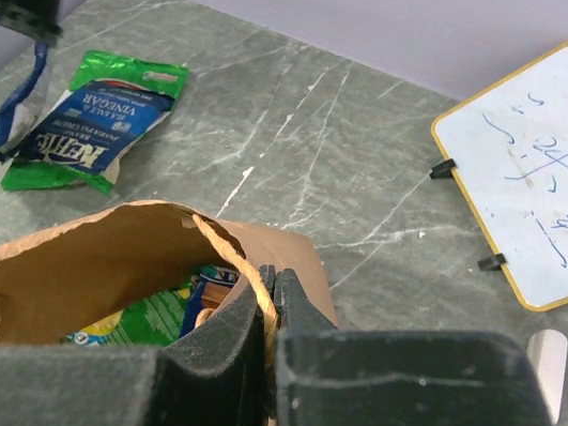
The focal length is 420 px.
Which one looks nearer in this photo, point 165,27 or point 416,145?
point 416,145

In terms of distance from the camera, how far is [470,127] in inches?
22.83

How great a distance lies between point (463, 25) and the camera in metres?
0.588

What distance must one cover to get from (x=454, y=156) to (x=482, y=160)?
3.9cm

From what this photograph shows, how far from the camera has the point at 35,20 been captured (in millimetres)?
439

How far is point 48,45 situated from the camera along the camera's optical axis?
0.474 metres

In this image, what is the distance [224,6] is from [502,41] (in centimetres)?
49.3

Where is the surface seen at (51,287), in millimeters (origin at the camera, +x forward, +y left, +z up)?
(359, 198, -64)

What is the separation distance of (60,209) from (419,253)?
1.661 feet

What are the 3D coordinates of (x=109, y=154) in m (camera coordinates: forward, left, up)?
(0.574, 0.236, 0.079)

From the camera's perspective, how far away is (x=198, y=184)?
61.7cm

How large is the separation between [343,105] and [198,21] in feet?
1.095

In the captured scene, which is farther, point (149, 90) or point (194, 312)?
point (149, 90)

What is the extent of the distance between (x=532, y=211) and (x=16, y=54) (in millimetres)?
897

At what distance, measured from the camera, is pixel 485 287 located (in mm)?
524

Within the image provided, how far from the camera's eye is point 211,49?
0.754 meters

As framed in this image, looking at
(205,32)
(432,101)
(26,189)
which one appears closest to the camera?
(26,189)

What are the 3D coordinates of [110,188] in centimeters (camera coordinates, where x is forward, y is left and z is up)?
(61.9, 25.3, 3.5)

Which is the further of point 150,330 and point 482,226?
point 482,226

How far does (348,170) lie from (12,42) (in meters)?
0.659

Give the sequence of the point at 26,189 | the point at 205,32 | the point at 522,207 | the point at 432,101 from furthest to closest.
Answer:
the point at 205,32 > the point at 432,101 > the point at 26,189 > the point at 522,207

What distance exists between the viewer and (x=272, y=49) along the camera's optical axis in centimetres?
74.8

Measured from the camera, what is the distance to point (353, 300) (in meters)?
0.524
